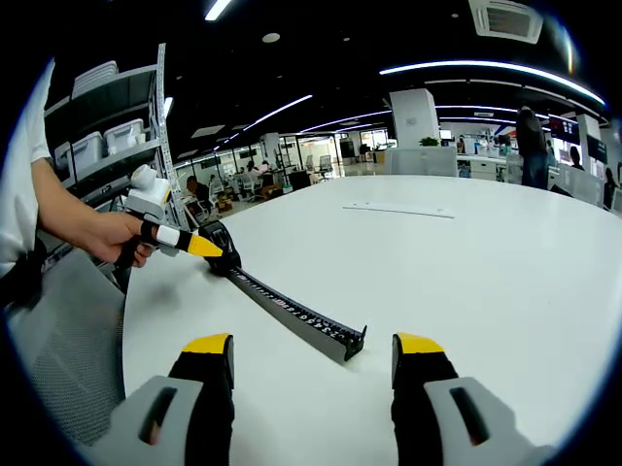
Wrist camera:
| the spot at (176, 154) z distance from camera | 4410 millimetres |
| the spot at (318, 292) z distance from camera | 237 millimetres |
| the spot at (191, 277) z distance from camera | 330 millimetres |
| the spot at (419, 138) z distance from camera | 4075 millimetres |
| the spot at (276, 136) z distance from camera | 5066 millimetres |
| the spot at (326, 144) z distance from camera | 5181 millimetres |
